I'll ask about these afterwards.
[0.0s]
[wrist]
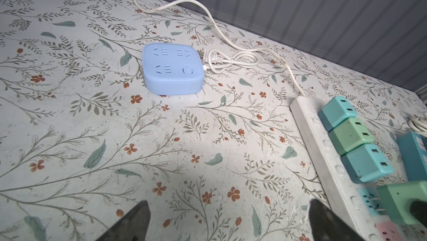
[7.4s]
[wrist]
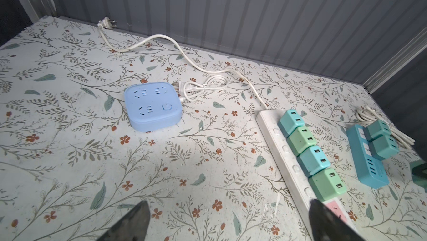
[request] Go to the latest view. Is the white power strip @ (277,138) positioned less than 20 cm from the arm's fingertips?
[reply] no
